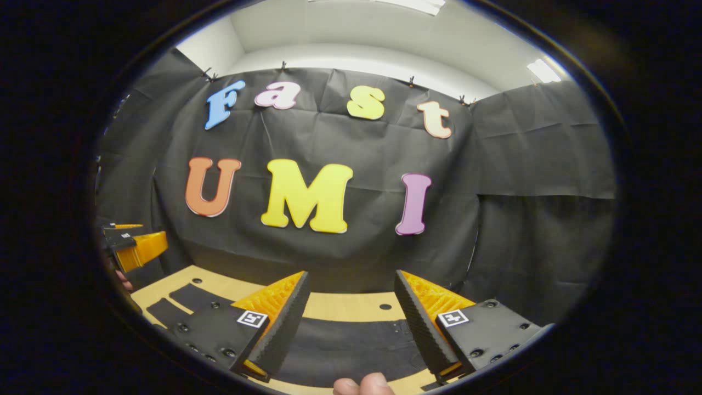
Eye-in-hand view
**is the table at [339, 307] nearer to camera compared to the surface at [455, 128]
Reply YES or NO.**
YES

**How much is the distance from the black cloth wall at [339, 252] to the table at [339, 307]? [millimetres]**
273mm

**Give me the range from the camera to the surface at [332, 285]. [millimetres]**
737mm

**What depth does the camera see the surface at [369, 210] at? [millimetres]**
792mm

